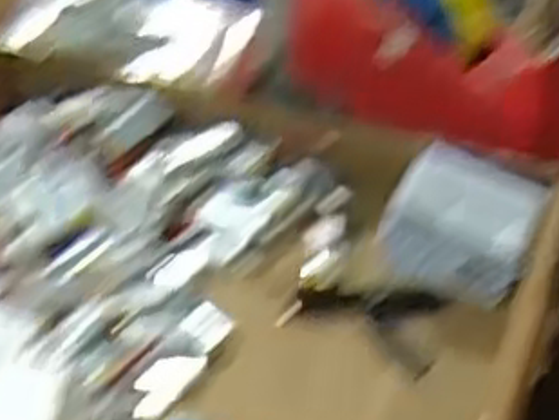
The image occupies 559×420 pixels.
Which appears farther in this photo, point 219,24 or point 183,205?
point 219,24

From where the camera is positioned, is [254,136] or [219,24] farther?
[219,24]

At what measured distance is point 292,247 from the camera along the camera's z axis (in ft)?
2.22

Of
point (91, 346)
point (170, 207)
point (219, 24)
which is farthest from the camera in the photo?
point (219, 24)

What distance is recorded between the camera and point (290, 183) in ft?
2.25

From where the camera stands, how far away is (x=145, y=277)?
66.7 centimetres

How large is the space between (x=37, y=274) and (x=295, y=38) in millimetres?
206

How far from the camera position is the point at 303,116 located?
0.69 m

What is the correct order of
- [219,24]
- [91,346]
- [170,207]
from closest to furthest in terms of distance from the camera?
[91,346], [170,207], [219,24]

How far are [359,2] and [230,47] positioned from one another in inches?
3.96

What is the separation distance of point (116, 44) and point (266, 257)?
6.58 inches

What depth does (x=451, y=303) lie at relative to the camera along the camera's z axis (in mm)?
647

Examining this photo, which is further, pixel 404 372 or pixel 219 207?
pixel 219 207

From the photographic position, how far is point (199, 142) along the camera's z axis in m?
0.69

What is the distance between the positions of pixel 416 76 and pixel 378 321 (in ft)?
0.47

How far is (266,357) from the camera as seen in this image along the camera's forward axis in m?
0.62

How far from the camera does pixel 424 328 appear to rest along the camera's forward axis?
2.084 feet

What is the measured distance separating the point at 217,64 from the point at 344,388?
23.8 centimetres

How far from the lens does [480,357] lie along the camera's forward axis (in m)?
0.61

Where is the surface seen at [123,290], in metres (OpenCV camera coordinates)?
(-0.084, 0.044, 0.653)

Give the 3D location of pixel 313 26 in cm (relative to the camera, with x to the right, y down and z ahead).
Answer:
(2.1, -11.0, 70.4)

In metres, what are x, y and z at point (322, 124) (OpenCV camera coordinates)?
(0.025, -0.050, 0.680)

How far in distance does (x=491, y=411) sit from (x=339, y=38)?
240 millimetres
